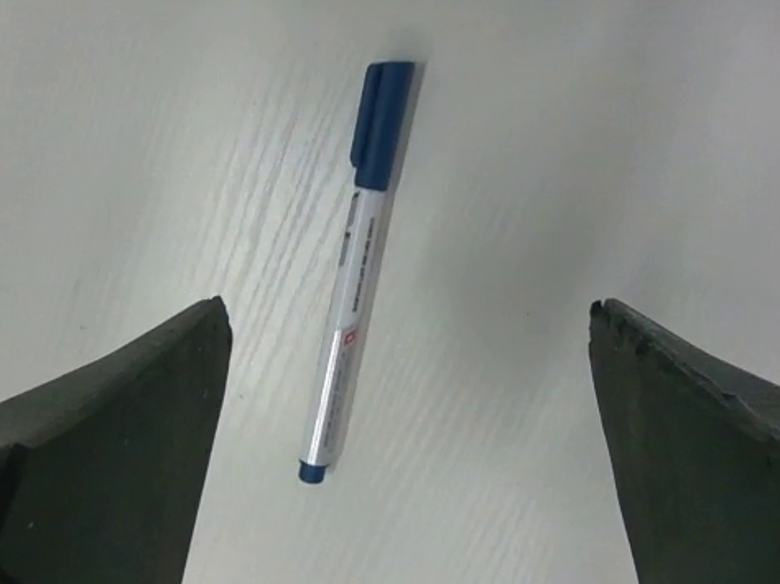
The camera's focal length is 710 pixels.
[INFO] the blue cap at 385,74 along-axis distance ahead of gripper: 3.7 inches
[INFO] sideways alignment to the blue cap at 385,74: Left 0.3 inches
